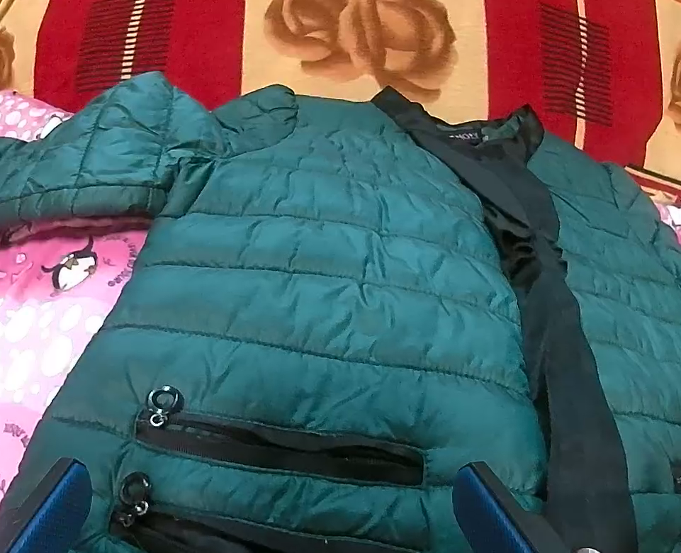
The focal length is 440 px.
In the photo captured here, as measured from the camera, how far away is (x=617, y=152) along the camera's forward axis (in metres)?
0.44

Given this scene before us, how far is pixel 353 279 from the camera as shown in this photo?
0.716 ft

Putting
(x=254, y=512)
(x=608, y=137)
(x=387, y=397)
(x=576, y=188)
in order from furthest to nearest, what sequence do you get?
1. (x=608, y=137)
2. (x=576, y=188)
3. (x=387, y=397)
4. (x=254, y=512)

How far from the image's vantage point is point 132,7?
0.41 meters

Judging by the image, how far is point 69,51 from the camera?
0.41 m

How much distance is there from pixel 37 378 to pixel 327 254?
0.16 m

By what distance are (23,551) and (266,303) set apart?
0.502 feet

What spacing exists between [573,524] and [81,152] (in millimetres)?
333

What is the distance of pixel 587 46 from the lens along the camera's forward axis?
41.7 cm

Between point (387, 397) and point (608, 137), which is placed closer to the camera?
point (387, 397)

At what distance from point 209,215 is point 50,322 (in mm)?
109

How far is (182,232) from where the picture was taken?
0.23m

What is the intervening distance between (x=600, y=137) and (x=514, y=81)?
125 mm

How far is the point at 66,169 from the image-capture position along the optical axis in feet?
0.76

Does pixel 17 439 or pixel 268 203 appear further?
pixel 268 203

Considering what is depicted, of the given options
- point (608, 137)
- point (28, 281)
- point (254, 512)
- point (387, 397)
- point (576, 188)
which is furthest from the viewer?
point (608, 137)

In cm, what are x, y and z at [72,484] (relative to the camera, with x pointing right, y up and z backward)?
(-6.4, -4.8, -8.1)

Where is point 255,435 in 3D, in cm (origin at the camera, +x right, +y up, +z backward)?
(-3.1, -5.9, -15.3)

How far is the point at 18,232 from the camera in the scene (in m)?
0.27

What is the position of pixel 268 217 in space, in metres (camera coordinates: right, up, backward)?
(-0.040, 0.034, -0.246)

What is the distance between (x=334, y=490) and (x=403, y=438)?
0.114ft

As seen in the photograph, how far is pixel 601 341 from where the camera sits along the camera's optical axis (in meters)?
0.22
